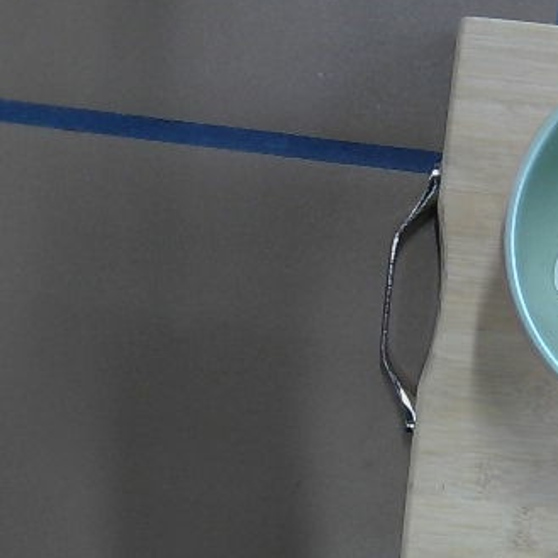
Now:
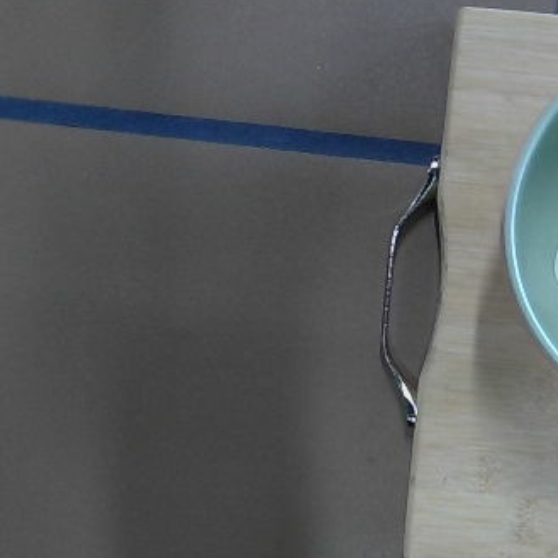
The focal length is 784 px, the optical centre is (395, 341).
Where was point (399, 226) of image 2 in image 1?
[399, 233]
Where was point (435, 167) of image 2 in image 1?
[435, 174]
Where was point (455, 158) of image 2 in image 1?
[456, 166]
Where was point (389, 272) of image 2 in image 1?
[389, 279]
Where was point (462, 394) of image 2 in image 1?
[460, 401]
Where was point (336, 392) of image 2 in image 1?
[335, 398]
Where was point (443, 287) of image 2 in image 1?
[443, 294]
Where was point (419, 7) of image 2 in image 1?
[422, 16]
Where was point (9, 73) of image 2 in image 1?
[13, 77]
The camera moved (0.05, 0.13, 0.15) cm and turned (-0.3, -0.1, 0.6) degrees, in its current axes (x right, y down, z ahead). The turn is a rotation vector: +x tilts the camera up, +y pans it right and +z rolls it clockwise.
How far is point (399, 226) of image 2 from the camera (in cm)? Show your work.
Same point in image 1: (399, 233)
Lens distortion: small
Without the rotation = (399, 233) rotated by (0.3, 0.1, -0.6) degrees = (399, 229)
Disparity in y = 229 - 226 = 3 px, too small to triangulate
Estimated depth: about 34.5 cm
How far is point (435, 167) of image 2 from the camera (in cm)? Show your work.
Same point in image 1: (435, 174)
Lens distortion: small
Without the rotation = (435, 174) rotated by (0.3, 0.1, -0.6) degrees = (435, 169)
Disparity in y = 169 - 167 = 2 px, too small to triangulate
Estimated depth: about 33.6 cm
